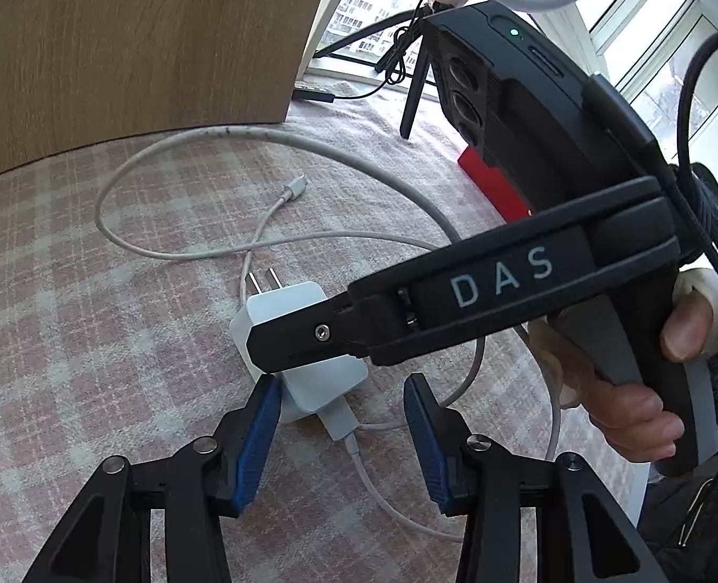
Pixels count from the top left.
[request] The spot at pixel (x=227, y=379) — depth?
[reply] about 0.137 m
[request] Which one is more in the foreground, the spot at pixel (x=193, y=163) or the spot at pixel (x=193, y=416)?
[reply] the spot at pixel (x=193, y=416)
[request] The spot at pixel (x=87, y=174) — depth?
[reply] about 0.149 m
